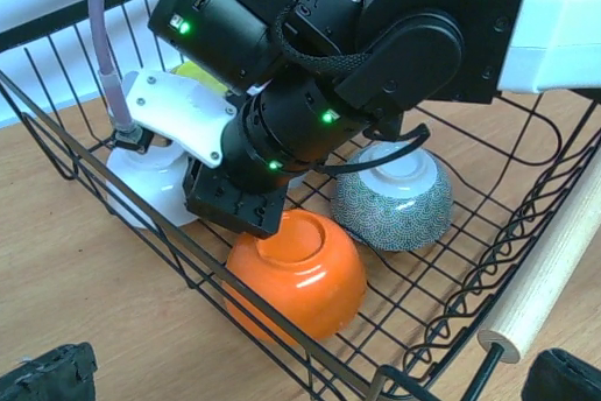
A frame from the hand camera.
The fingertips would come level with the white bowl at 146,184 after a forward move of 0.278m.
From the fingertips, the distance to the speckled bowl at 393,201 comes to 0.305m.
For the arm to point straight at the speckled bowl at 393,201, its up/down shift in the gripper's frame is 0.090m down.
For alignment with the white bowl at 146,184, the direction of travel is left.
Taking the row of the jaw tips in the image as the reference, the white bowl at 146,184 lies above it.
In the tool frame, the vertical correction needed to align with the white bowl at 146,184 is 0.074m down.
